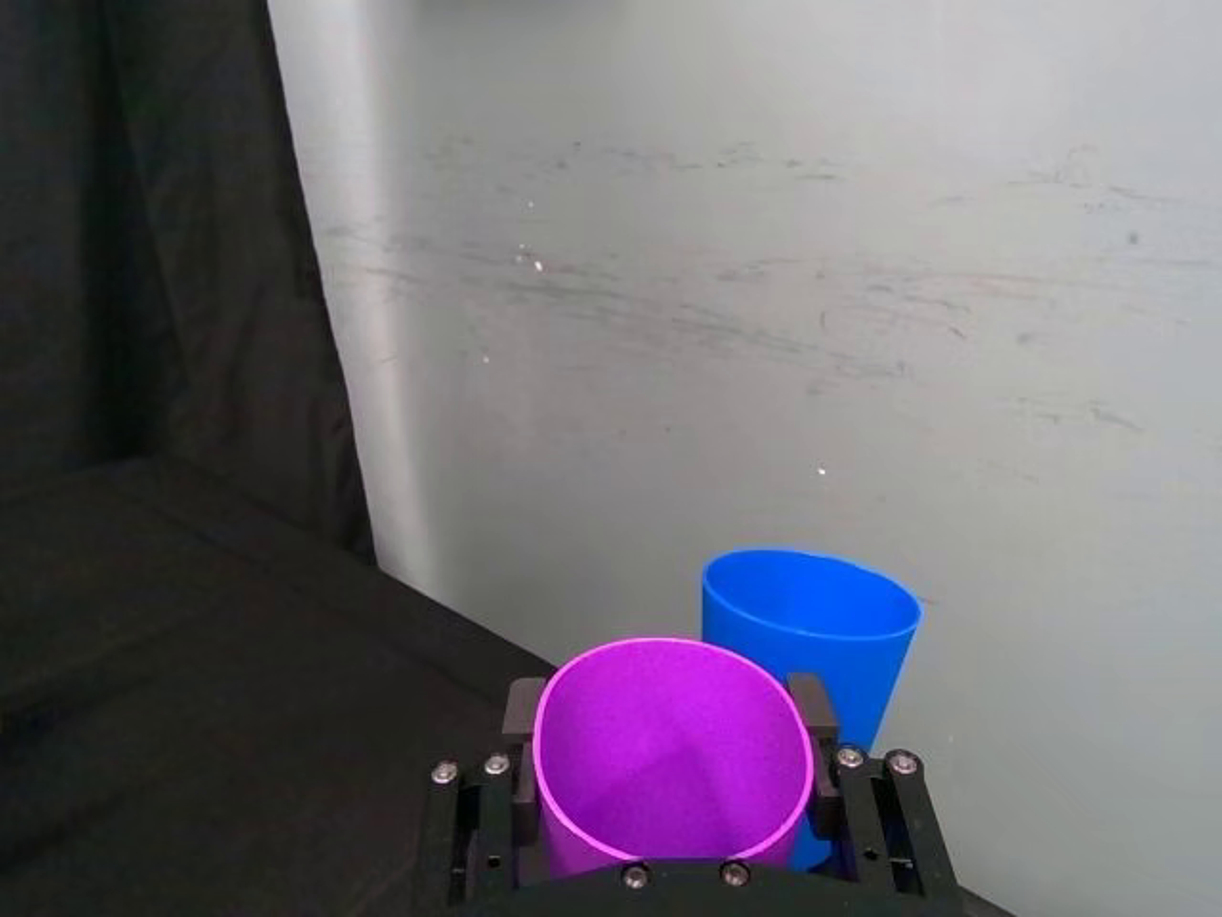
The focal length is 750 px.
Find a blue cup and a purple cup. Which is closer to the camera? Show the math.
Blue cup: at (812, 612), depth ≈ 26.8 cm
Purple cup: at (669, 784), depth ≈ 17.2 cm
Compare the depths: 17.2 < 26.8
Answer: purple cup
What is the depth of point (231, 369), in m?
0.84
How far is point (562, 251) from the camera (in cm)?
74.0
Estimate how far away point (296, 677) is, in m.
0.46
